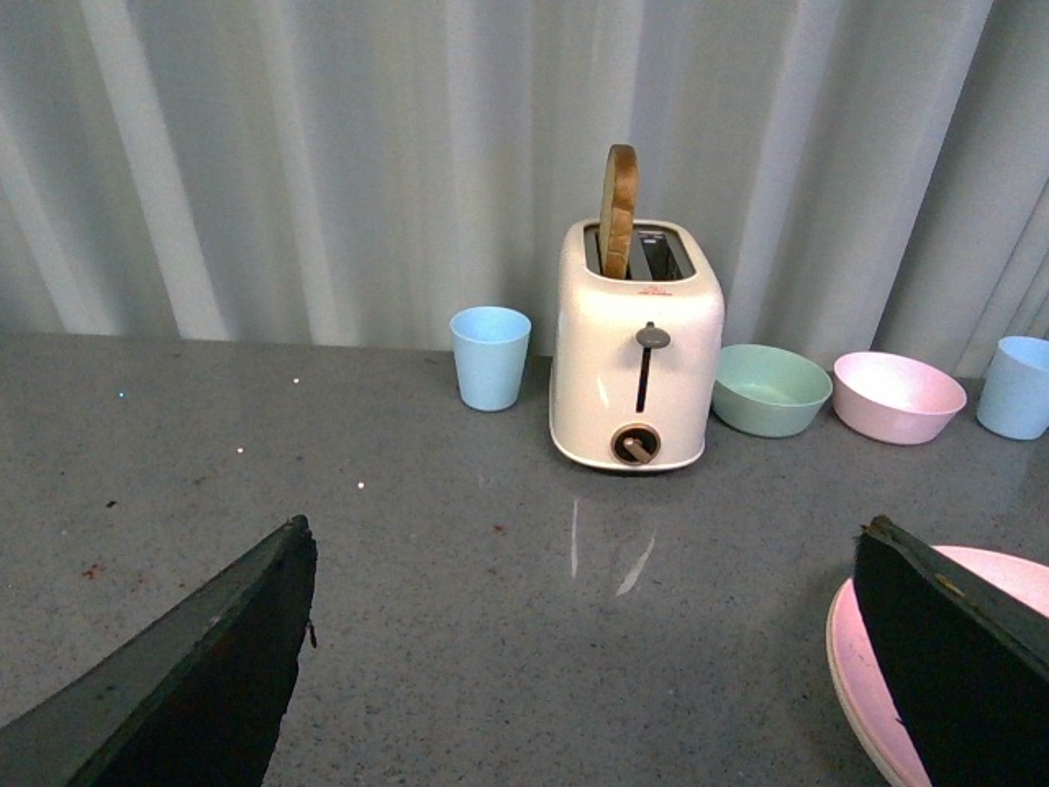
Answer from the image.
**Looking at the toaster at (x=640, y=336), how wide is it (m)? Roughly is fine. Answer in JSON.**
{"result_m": 0.13}

